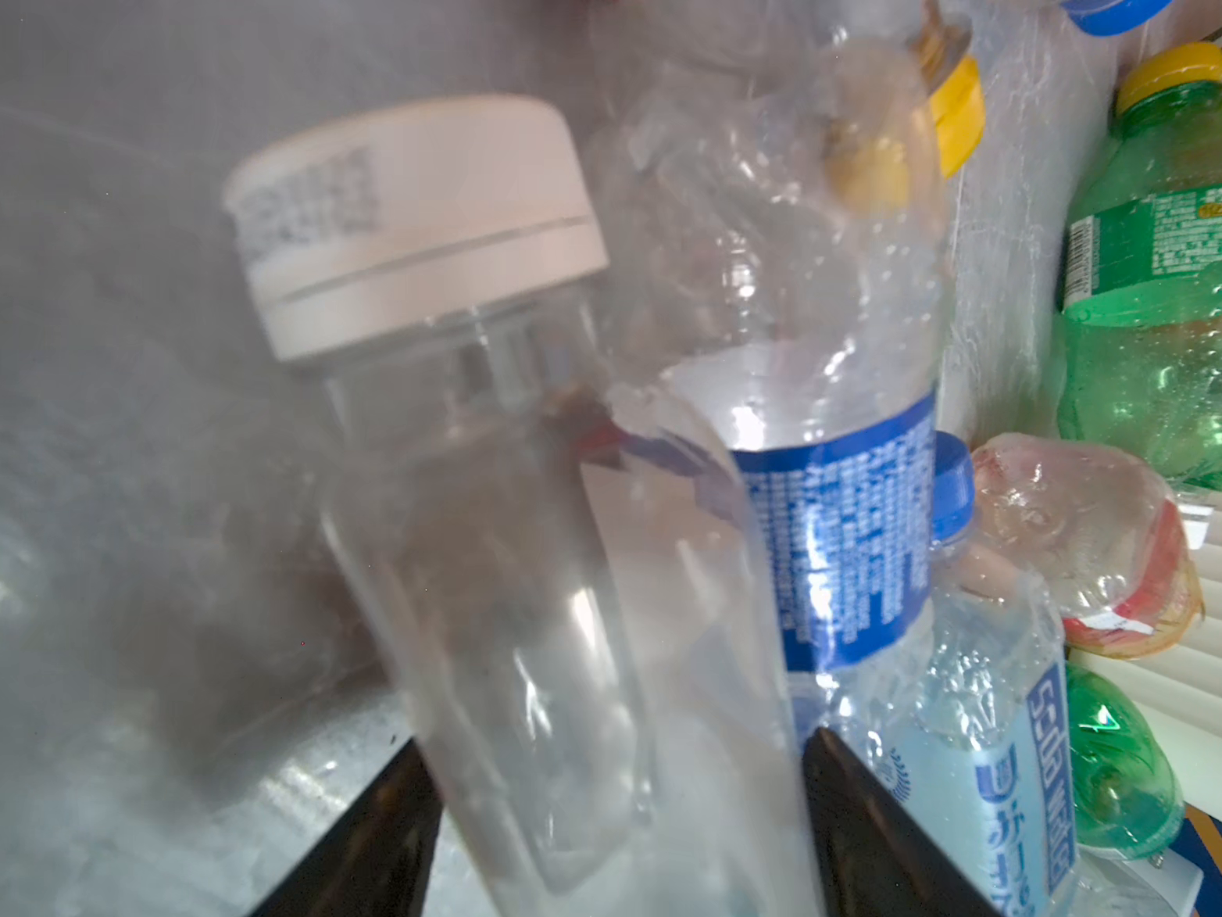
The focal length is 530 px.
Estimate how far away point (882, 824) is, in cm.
7.0
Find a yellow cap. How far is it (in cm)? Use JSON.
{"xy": [1193, 63], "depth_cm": 19.8}
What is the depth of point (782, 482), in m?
0.08
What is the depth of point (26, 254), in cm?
7.1
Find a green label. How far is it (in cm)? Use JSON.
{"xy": [1156, 236], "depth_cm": 18.9}
